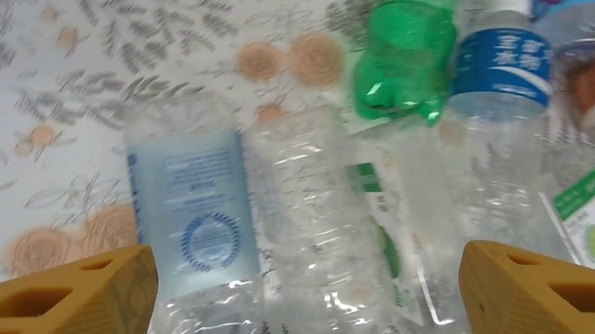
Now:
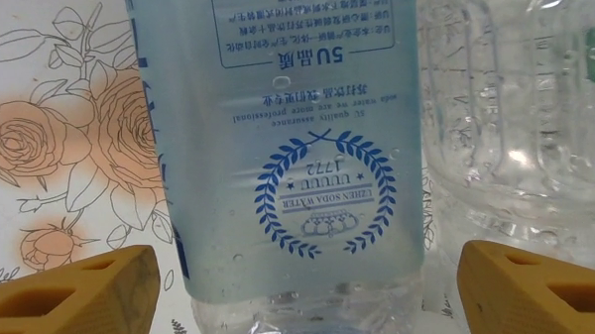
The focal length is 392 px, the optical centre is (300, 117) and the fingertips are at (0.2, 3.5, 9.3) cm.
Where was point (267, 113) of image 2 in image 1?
[186, 207]
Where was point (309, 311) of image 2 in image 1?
[209, 302]
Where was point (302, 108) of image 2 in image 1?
[200, 204]
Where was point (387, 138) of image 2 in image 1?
[234, 214]
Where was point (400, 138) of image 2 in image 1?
[239, 213]
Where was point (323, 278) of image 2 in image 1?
[213, 281]
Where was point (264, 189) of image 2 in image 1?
[185, 239]
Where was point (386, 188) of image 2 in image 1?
[236, 236]
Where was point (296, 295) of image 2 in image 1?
[201, 293]
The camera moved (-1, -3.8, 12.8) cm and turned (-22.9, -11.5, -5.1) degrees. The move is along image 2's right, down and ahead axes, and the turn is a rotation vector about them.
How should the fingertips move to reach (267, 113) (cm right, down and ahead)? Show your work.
Match in image 1: (186, 207)
Lens distortion: small
Corrected for the turn = (186, 207) rotated by (22.9, 11.5, 5.1) degrees = (269, 41)
Shift in y = 41 - 113 = -72 px
Pixels from centre = 41 - 117 = -76 px
Depth = (focal length × move down - pixels from centre × move ahead) / shift = (392 × (-3.8) - (-76) × 12.8) / (-72) = (-1489.6 - (-972.8)) / (-72) = -516.8 / (-72) = 7.2 cm
Right of the camera = (x - centre x) × depth / focal length = (267 - 300) × 7.2 / 392 = -0.6 cm
Down from the camera = (y - centre y) × depth / focal length = (113 - 117) × 7.2 / 392 = -0.1 cm
Offset = (right, down, depth) - fingertips = (-0.6, -0.1, 7.2) - (0.2, 3.5, 9.3) = (-0.8, -3.6, -2.1) cm
Is that point where the fingertips would close? no
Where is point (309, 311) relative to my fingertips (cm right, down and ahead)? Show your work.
Match in image 1: (209, 302)
Lens distortion: small
Corrected for the turn = (209, 302) rotated by (22.9, 11.5, 5.1) degrees = (287, 126)
Shift in y = 126 - 311 = -185 px
Pixels from centre = 126 - 117 = 9 px
Depth = (focal length × move down - pixels from centre × move ahead) / shift = (392 × (-3.8) - 9 × 12.8) / (-185) = (-1489.6 - 115.2) / (-185) = -1604.8 / (-185) = 8.7 cm
Right of the camera = (x - centre x) × depth / focal length = (309 - 300) × 8.7 / 392 = 0.2 cm
Down from the camera = (y - centre y) × depth / focal length = (311 - 117) × 8.7 / 392 = 4.3 cm
Offset = (right, down, depth) - fingertips = (0.2, 4.3, 8.7) - (0.2, 3.5, 9.3) = (0.0, 0.8, -0.6) cm
Is that point where the fingertips would close? yes
